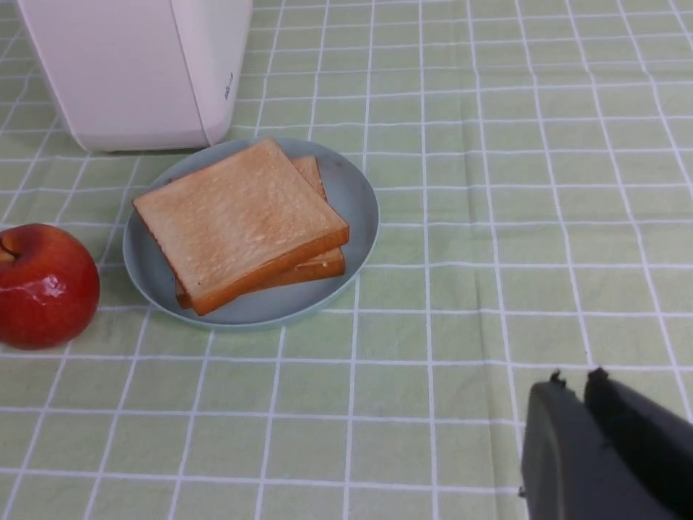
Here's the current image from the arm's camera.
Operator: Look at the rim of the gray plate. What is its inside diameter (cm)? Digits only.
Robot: 17.9
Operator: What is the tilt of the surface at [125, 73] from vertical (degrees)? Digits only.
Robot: 3
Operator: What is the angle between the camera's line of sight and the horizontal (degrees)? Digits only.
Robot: 50
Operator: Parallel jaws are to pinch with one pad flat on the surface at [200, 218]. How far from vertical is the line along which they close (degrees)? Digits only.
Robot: 0
